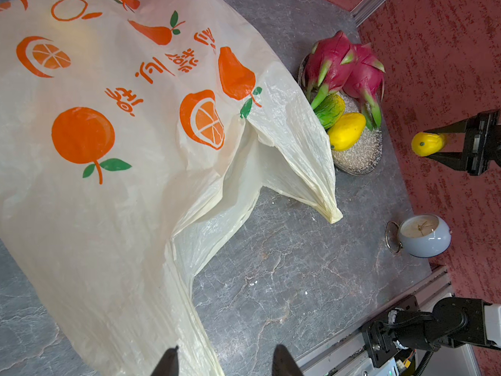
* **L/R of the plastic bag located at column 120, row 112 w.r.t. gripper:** left
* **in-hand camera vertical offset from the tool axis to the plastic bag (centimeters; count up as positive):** 6.7
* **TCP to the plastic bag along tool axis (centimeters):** 14.4
